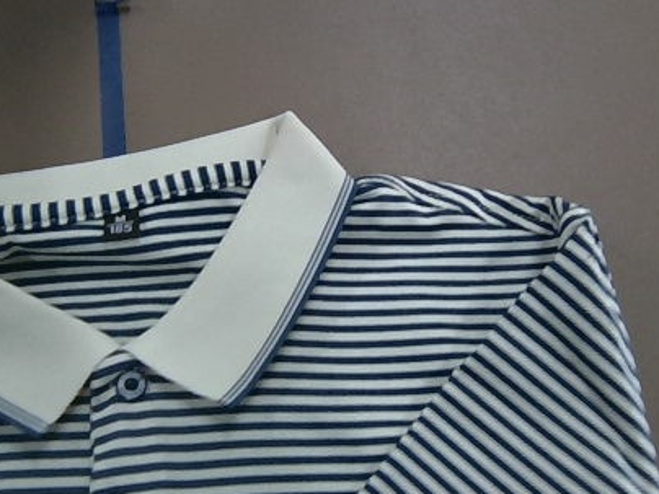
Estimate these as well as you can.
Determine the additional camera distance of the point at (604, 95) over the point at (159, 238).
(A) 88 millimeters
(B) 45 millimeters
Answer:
(B)
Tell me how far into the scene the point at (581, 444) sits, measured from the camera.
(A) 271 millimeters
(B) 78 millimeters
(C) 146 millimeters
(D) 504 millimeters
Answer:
(A)
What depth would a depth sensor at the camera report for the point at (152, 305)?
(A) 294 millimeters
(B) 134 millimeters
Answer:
(A)
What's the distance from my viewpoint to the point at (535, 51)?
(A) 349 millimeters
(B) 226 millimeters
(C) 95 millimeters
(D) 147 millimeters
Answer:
(A)
